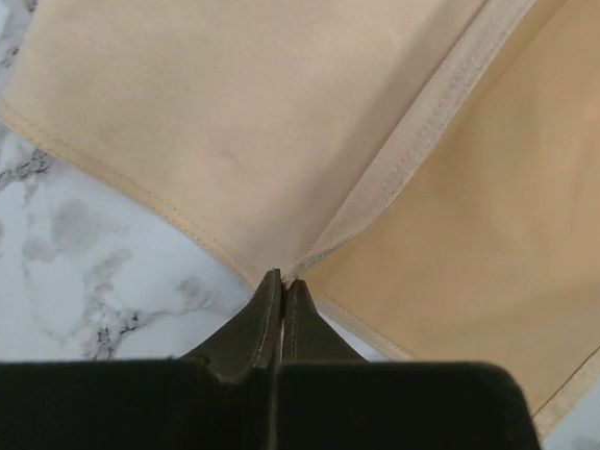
- For this photo, is the surface at (58, 179) or the surface at (308, 45) closer to the camera?
= surface at (308, 45)
- For this photo, is the surface at (100, 288) or the surface at (50, 32) closer to the camera?
= surface at (50, 32)
- Where along the depth axis is the surface at (4, 179), counting from the camera in millimeters? Leave out the unit.
= 188
- How far off is the surface at (223, 182) from whoever took this picture in millimeters? Leave out the unit.
= 178
